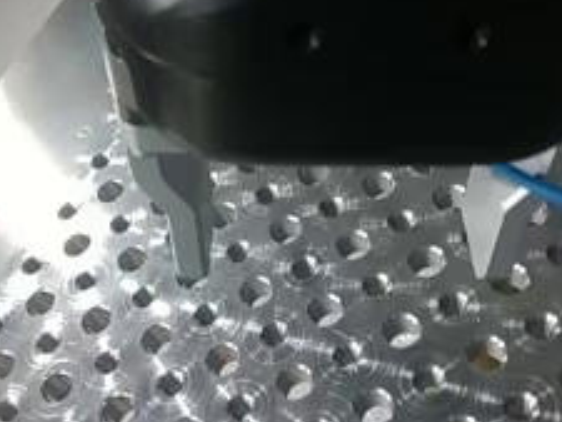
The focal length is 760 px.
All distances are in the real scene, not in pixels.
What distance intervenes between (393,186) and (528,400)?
0.068 meters

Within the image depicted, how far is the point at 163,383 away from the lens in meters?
0.189

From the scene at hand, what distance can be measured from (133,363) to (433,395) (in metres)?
0.077

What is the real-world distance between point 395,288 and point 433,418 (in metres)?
0.034

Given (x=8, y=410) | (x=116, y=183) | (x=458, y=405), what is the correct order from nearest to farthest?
(x=458, y=405) → (x=8, y=410) → (x=116, y=183)

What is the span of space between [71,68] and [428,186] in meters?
0.141

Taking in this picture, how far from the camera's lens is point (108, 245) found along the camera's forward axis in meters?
0.220

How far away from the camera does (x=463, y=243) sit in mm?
190

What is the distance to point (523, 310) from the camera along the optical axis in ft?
0.576

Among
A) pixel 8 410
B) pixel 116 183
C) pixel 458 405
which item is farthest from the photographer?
pixel 116 183

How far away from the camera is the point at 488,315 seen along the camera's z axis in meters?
0.177

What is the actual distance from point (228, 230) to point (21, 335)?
0.064 m

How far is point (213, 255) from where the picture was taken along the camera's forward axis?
0.682 ft

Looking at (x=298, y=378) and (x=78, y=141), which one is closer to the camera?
(x=298, y=378)

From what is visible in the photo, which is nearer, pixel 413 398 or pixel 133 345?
pixel 413 398

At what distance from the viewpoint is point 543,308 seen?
0.572 feet

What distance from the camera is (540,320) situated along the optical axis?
17.3 cm

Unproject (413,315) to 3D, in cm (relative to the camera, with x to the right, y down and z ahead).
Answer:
(3.2, 2.5, 18.2)

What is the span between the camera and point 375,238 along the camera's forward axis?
197 millimetres

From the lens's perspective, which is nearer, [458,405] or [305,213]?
[458,405]

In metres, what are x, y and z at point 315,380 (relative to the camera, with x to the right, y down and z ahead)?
(0.008, 0.040, 0.179)

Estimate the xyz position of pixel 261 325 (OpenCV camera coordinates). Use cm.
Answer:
(-0.5, 2.9, 19.2)
